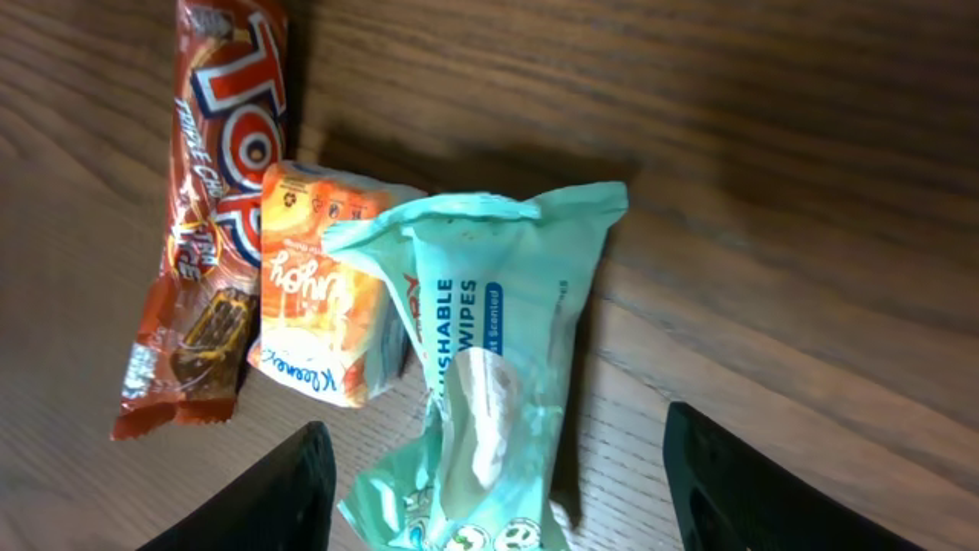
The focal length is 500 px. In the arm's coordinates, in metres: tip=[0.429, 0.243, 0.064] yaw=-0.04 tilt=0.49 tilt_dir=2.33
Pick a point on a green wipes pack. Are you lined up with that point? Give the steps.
Green wipes pack: pixel (481, 257)
Where the gripper would land: (532, 399)
Offset right in the picture ~ -0.013 m
Offset up in the picture ~ 0.035 m
Picture right, in the arm's axes = (cos(yaw), sin(yaw)) = (cos(-0.04), sin(-0.04)) = (0.999, -0.040)
Picture up, in the arm's axes = (-sin(yaw), cos(yaw)) = (0.040, 0.999)
Move = offset right * picture right + offset up * picture up = -0.013 * (0.999, -0.040) + 0.035 * (0.040, 0.999) = (-0.012, 0.035) m
New position = tip + move = (0.429, 0.243) + (-0.012, 0.035) = (0.417, 0.278) m
Distance to move = sqrt((-0.012)**2 + 0.035**2) = 0.037 m
Lined up (within 0.02 m)? 0.037 >= 0.02, so no
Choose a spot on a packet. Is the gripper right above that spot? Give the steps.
Packet: pixel (230, 86)
Where the gripper would land: (532, 399)
Offset right in the picture ~ -0.101 m
Offset up in the picture ~ 0.087 m
Picture right, in the arm's axes = (cos(yaw), sin(yaw)) = (cos(-0.04), sin(-0.04)) = (0.999, -0.040)
Picture up, in the arm's axes = (-sin(yaw), cos(yaw)) = (0.040, 0.999)
Move = offset right * picture right + offset up * picture up = -0.101 * (0.999, -0.040) + 0.087 * (0.040, 0.999) = (-0.097, 0.091) m
New position = tip + move = (0.429, 0.243) + (-0.097, 0.091) = (0.332, 0.334) m
Distance to move = sqrt((-0.097)**2 + 0.091**2) = 0.133 m
Lined up (within 0.02 m)? 0.133 >= 0.02, so no
